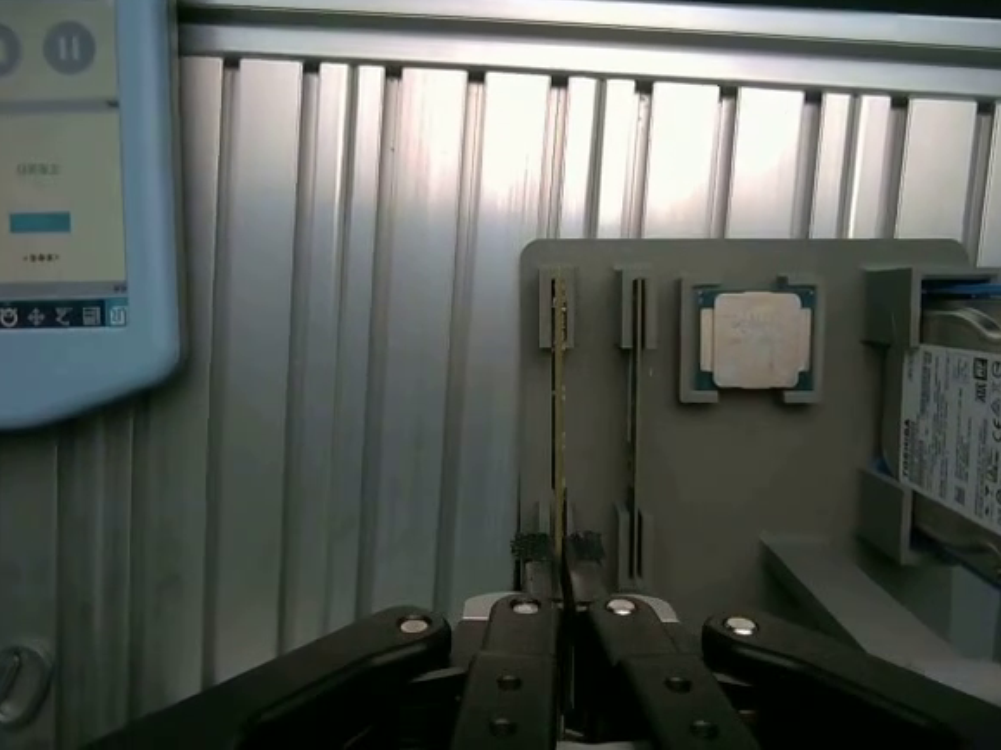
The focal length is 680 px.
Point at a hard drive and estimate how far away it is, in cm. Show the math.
Position in the image: (969, 441)
Endpoints: (975, 289), (975, 569)
Apparent size = 569 - 289 = 280 px
Physical size ~ 10.5 cm
Distance = focal length * physical size / apparent size = 680 * 10.5 / 280 = 25.5 cm
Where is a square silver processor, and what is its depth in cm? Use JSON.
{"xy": [758, 343], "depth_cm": 30.8}
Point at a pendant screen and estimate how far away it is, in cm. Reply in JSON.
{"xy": [44, 180], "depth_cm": 30.6}
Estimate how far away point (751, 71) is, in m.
0.32
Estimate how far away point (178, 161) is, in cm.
31.6
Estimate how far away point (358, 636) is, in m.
0.10
